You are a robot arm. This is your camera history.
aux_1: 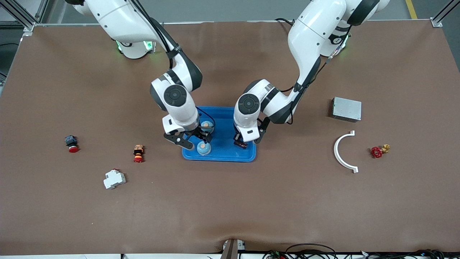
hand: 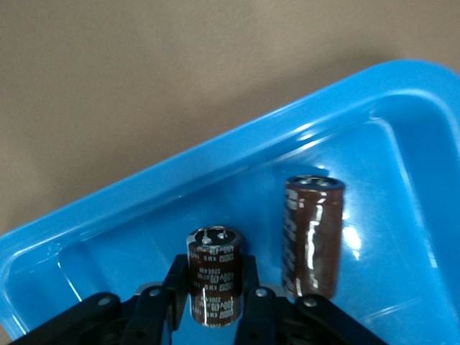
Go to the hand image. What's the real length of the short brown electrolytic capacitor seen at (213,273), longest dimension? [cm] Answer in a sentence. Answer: The actual length of the short brown electrolytic capacitor seen at (213,273) is close to 5.0 cm.
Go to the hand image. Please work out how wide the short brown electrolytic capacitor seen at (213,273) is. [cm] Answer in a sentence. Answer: The short brown electrolytic capacitor seen at (213,273) measures 2.7 cm across.
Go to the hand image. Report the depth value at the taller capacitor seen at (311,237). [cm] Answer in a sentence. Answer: Seen from the camera, the taller capacitor seen at (311,237) lies at a depth of 13.1 cm.
